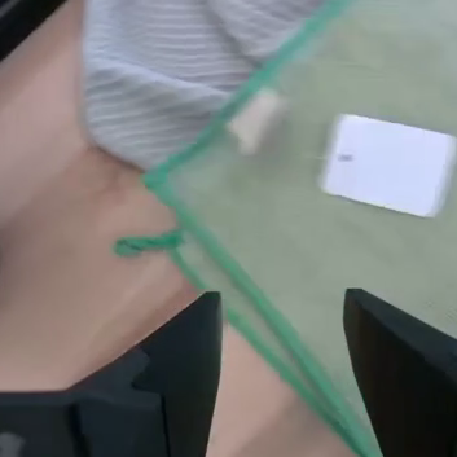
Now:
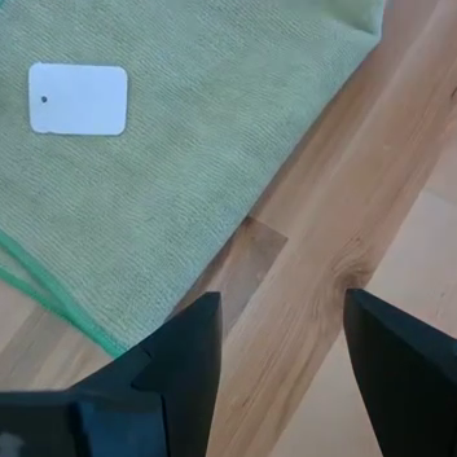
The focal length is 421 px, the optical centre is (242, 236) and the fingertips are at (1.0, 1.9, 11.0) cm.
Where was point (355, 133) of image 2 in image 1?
out of view
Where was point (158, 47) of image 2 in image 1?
out of view
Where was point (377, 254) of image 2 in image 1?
out of view
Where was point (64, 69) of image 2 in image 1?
[381, 126]
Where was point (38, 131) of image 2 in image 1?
[328, 191]
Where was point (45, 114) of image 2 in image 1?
[344, 175]
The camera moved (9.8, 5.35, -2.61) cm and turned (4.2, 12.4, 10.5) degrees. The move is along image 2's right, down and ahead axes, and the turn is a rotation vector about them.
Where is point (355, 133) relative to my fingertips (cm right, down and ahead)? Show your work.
Same point in image 1: out of view, so can't triangulate
Depth by eye ≈ 22.6 cm
Right of the camera = (x - centre x) · depth / focal length = (355 - 242) · 22.6 / 421 = 6.1 cm
Down from the camera = (y - centre y) · depth / focal length = (133 - 236) · 22.6 / 421 = -5.5 cm
From the fingertips = (right, down, depth) - fingertips = (6.1, -5.5, 22.6) - (1.0, 1.9, 11.0) = (5.1, -7.4, 11.6) cm
Would the fingertips close on that exact spot? no
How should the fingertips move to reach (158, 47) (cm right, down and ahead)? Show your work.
Same point in image 1: out of view, so can't triangulate
Depth by eye ≈ 23.9 cm
Right of the camera = (x - centre x) · depth / focal length = (158 - 242) · 23.9 / 421 = -4.8 cm
Down from the camera = (y - centre y) · depth / focal length = (47 - 236) · 23.9 / 421 = -10.7 cm
From the fingertips = (right, down, depth) - fingertips = (-4.8, -10.7, 23.9) - (1.0, 1.9, 11.0) = (-5.8, -12.6, 12.9) cm
Would the fingertips close on that exact spot? no
